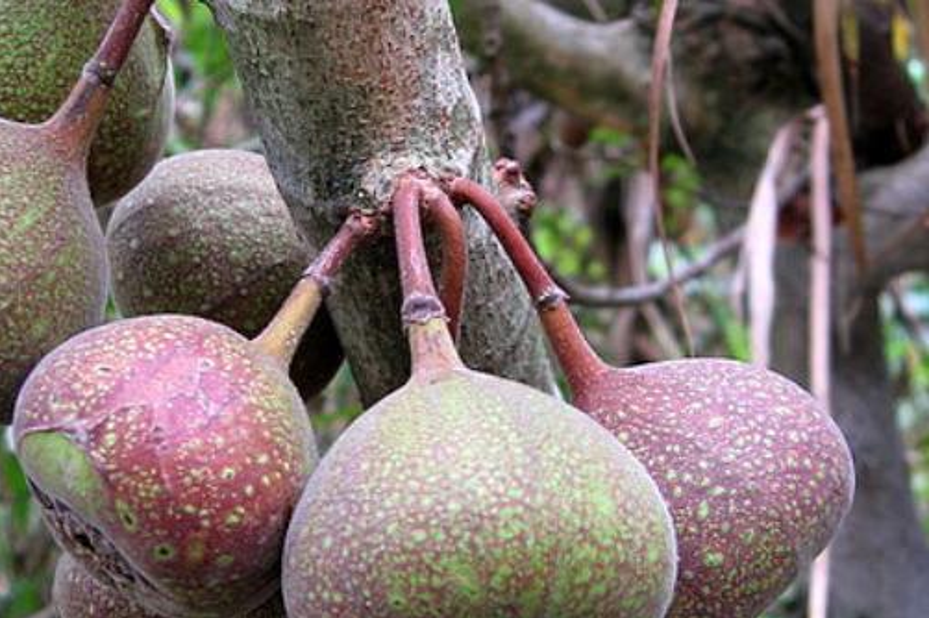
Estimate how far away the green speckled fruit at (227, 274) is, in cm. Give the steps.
Edges: (158, 162), (310, 399)
True span ≈ 4.6 cm
Apparent span = √((310 − 158)² + (399 − 162)²) = 282 px
Focal length ≈ 2270 px
Distance from the camera = focal length × true span / apparent span = 2270 × 4.6 / 282 = 37.0 cm
